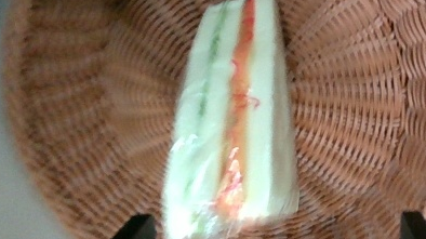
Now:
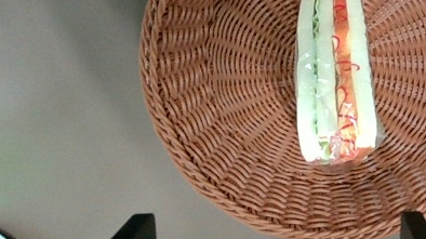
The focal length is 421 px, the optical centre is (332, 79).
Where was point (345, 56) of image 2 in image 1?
[243, 88]
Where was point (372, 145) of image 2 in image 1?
[265, 216]
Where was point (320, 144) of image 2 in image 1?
[192, 215]
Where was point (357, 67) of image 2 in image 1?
[256, 102]
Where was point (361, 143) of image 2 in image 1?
[249, 214]
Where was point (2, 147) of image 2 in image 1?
out of view
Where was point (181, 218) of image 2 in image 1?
out of view
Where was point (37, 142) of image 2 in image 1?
out of view
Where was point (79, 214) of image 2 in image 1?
out of view
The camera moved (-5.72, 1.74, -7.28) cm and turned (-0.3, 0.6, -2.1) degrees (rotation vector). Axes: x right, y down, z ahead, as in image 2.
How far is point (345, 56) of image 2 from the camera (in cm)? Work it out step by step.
Match in image 1: (243, 88)
Lens distortion: small
Corrected for the turn = (243, 88) rotated by (0.3, -0.6, 2.1) degrees = (238, 82)
Parallax in x = 238 - 345 = -107 px
Pixels from centre = 238 - 332 = -94 px
Depth = (focal length * move right - pixels from centre * move ahead) / parallax = (421 * (-5.72) - (-94) * (-7.28)) / (-107) = (-2408.12 - 684.32) / (-107) = -3092.44 / (-107) = 28.9 cm
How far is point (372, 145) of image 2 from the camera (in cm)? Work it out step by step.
Match in image 1: (265, 216)
Lens distortion: small
Corrected for the turn = (265, 216) rotated by (0.3, -0.6, 2.1) degrees = (256, 211)
Parallax in x = 256 - 372 = -116 px
Pixels from centre = 256 - 332 = -76 px
Depth = (focal length * move right - pixels from centre * move ahead) / parallax = (421 * (-5.72) - (-76) * (-7.28)) / (-116) = (-2408.12 - 553.28) / (-116) = -2961.4 / (-116) = 25.5 cm
